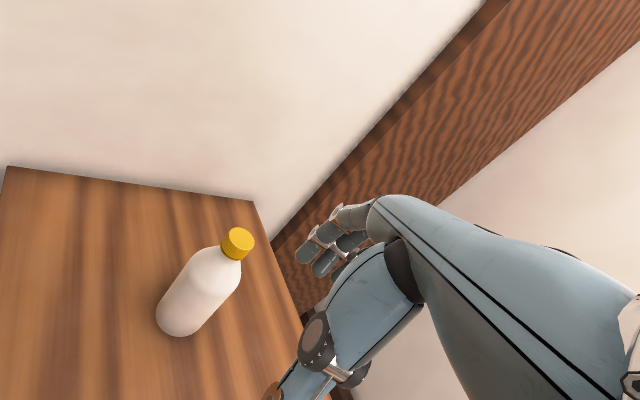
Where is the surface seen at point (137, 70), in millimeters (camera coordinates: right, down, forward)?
(-239, -169, 373)

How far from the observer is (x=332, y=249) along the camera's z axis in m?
0.24

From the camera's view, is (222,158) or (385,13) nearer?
(385,13)

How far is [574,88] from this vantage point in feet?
2.81

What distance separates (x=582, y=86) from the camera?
2.856 ft

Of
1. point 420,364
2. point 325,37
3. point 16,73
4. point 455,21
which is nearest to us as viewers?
point 16,73

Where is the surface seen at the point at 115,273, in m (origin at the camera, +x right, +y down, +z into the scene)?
(-0.275, 0.099, 0.384)

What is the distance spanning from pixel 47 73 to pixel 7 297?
0.26 meters

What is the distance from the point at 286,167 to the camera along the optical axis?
642mm

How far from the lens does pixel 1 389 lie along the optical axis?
10.19 inches

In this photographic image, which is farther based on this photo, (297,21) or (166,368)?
(297,21)

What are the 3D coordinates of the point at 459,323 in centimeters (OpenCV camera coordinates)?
(3.2, 2.8, 6.4)

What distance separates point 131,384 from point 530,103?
106.1 centimetres

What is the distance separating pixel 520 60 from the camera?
636 mm

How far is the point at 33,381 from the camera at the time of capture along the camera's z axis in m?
0.27

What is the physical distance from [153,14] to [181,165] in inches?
9.62

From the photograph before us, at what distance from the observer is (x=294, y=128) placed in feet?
1.85

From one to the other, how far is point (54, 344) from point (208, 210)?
30.4 cm

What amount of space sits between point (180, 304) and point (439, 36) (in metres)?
0.62

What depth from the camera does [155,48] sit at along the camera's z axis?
1.190 feet

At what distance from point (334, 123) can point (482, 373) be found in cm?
57.8

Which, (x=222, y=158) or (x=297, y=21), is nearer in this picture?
(x=297, y=21)

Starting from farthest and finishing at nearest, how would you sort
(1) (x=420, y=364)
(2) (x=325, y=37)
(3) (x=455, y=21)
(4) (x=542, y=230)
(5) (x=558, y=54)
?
(1) (x=420, y=364)
(4) (x=542, y=230)
(5) (x=558, y=54)
(3) (x=455, y=21)
(2) (x=325, y=37)
